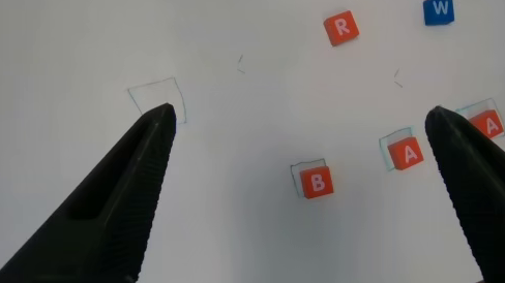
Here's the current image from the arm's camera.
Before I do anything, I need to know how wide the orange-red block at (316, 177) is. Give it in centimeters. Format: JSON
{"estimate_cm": 3.3}
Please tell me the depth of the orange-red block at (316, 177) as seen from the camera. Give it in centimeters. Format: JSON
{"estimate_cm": 35.8}
